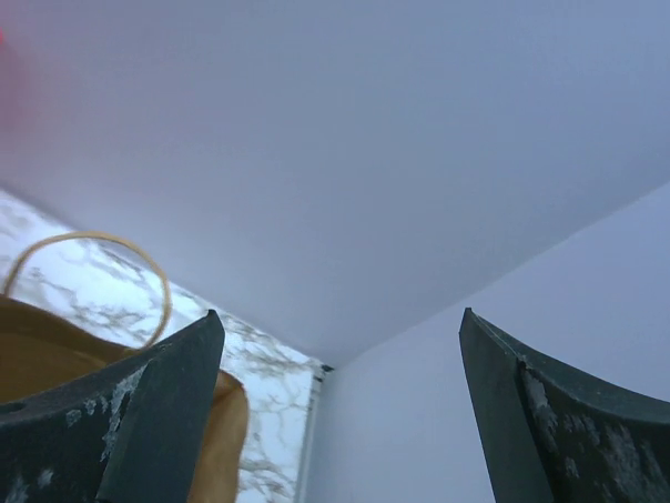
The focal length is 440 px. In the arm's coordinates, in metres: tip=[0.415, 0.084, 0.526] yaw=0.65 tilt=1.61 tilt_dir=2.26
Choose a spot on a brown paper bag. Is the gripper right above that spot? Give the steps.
Brown paper bag: pixel (48, 352)
Where the gripper would land: below the picture
Error right in the picture ≈ -0.061 m
Error up in the picture ≈ 0.083 m
Picture right, in the arm's axes = (cos(yaw), sin(yaw)) = (cos(0.65), sin(0.65)) = (0.796, 0.605)
Picture up, in the arm's axes = (-sin(yaw), cos(yaw)) = (-0.605, 0.796)
Move = error right × picture right + error up × picture up = -0.061 × (0.796, 0.605) + 0.083 × (-0.605, 0.796) = (-0.099, 0.029) m
Target = tip + move = (0.415, 0.084) + (-0.099, 0.029) = (0.316, 0.113) m
Length of the move = √((-0.099)² + 0.029²) = 0.103 m
Lined up (within 0.02 m)? 0.103 ≥ 0.02, so no
